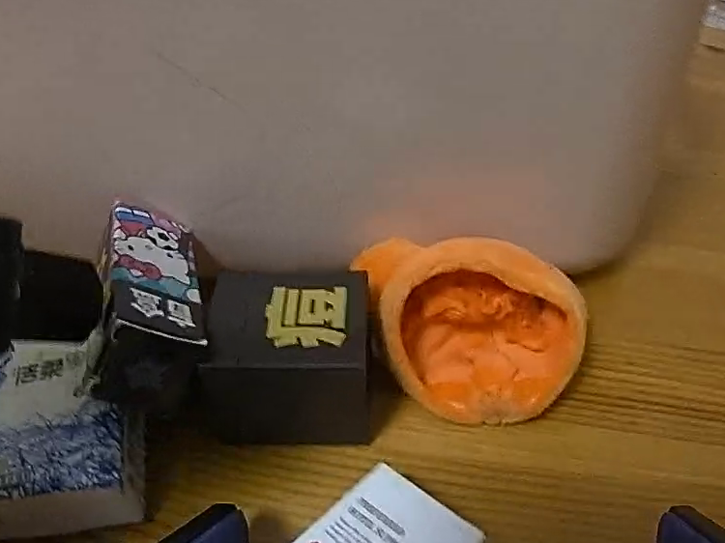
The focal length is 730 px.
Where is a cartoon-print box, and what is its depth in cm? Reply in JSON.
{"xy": [146, 287], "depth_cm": 15.8}
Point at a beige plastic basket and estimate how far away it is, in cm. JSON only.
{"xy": [235, 86], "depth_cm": 15.5}
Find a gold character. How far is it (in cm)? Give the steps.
Pixel: (319, 317)
Endpoints: (266, 316), (345, 316)
Span in the image = 345 - 266 = 79 px
Actual span ~ 1.9 cm
Distance = focal length * actual span / span in the image = 730 * 1.9 / 79 = 17.6 cm
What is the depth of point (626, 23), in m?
0.15
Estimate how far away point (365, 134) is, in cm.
16.9
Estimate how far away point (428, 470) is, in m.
0.18
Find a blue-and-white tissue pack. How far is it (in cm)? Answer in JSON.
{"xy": [42, 444], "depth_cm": 15.1}
